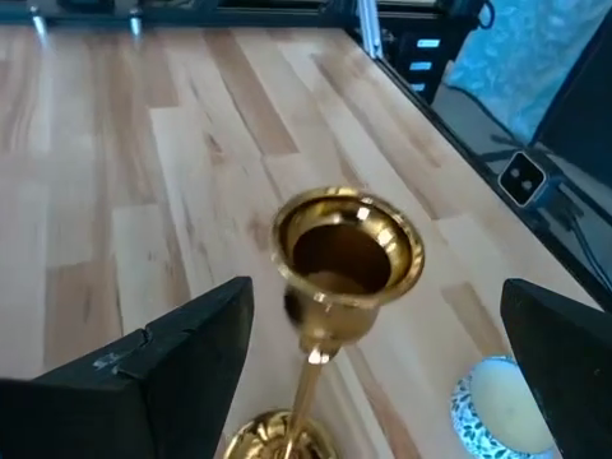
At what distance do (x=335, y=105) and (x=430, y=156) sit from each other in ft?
0.44

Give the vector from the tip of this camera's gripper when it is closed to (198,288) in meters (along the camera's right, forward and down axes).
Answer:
(-0.096, 0.196, 0.023)

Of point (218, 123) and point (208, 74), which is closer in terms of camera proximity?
point (218, 123)

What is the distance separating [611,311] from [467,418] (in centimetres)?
19.9

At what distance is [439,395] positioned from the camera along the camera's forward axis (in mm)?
265

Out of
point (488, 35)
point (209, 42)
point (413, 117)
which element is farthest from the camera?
point (488, 35)

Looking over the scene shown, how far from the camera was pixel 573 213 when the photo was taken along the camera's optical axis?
0.36 metres

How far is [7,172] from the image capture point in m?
0.36

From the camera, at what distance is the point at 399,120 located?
0.50 metres

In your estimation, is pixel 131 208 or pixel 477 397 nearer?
pixel 477 397

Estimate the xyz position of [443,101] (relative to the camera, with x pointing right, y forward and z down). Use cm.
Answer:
(86.4, 253.7, -80.8)

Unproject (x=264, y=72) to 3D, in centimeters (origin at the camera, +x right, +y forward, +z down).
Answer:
(-5.3, 54.0, -20.3)

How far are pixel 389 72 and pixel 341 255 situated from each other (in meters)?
0.56

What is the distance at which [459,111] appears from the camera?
2.47 m

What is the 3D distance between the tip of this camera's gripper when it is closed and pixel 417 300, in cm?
22.3

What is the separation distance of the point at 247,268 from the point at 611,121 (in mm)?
2253

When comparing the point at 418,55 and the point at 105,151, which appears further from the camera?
the point at 418,55

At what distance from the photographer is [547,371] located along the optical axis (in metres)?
0.08

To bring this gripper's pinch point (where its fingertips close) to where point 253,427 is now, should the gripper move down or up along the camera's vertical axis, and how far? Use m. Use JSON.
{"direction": "down", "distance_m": 0.093}

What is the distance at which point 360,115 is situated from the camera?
498 mm

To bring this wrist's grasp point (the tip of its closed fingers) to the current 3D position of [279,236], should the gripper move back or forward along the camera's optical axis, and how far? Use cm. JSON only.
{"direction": "back", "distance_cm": 1.9}

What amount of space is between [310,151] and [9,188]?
261 millimetres

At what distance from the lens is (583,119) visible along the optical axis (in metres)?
1.99

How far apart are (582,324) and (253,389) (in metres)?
0.22

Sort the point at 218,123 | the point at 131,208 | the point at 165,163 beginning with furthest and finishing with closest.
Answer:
1. the point at 218,123
2. the point at 165,163
3. the point at 131,208

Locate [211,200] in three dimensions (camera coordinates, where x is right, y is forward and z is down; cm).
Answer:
(-8.1, 36.6, -2.5)

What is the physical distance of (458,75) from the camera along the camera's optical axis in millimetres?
2707
